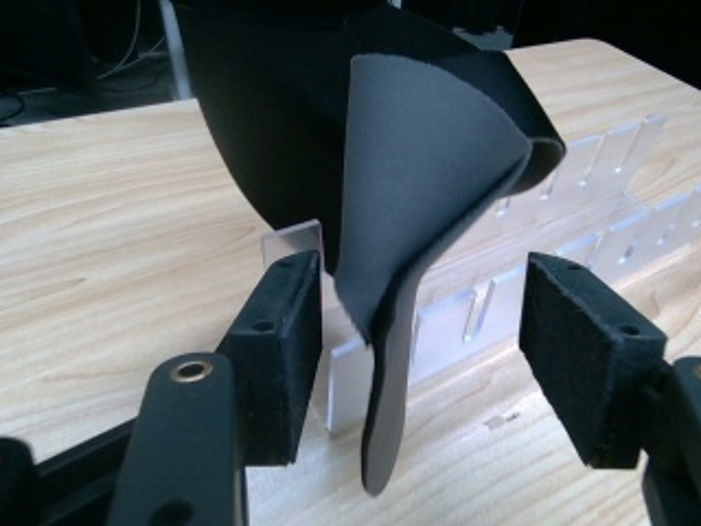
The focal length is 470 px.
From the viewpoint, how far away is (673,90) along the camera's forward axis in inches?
19.63

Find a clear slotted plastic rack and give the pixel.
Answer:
[614,207]

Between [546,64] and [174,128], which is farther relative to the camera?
[546,64]

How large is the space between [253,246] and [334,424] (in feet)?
0.42

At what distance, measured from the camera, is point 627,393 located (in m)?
0.07

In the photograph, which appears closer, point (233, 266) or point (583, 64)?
point (233, 266)

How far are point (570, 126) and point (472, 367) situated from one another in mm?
293

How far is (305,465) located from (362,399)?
3.7 cm

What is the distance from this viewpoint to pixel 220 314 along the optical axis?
256 mm

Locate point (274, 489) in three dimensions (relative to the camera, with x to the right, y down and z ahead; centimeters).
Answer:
(-3.1, 9.4, 19.7)

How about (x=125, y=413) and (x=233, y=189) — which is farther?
(x=233, y=189)

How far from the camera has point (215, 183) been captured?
0.33 metres

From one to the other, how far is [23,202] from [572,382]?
339 millimetres

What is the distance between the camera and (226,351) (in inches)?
2.96

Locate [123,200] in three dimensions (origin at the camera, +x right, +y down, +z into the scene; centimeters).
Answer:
(-14.6, -4.0, 31.5)

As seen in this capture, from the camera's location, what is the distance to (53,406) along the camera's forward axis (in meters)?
0.22

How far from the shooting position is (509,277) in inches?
7.78

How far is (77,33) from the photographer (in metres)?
1.28
